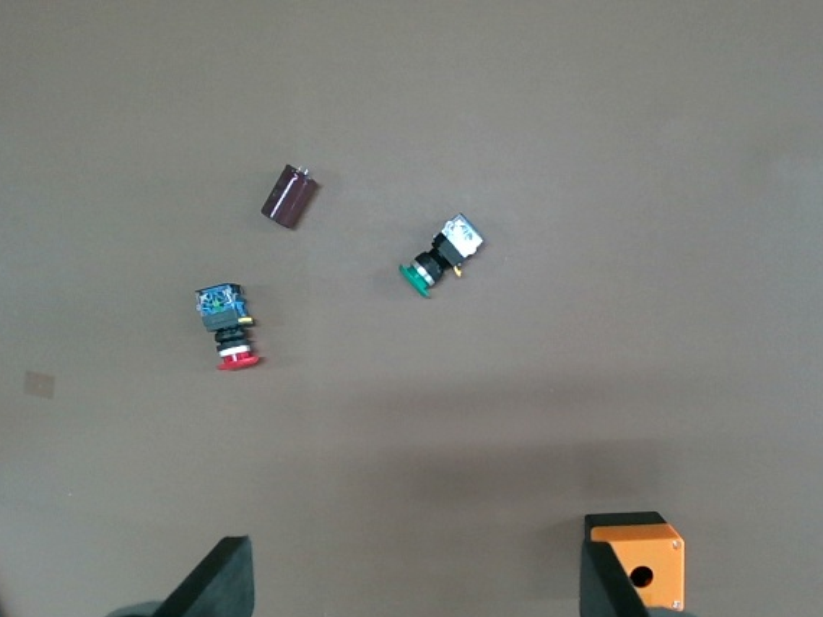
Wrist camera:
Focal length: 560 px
Distance between the dark cylinder at x=290, y=197 and the green-capped button at x=442, y=257 please
Round it. Reply in plain English.
Answer:
approx 15 centimeters
What is the longest measurement of the dark cylinder? Round it. Reply in plain English.
Answer:
It's about 5 centimeters long.
Is the dark cylinder's width under 6 centimeters? Return a boolean.
Answer:
true
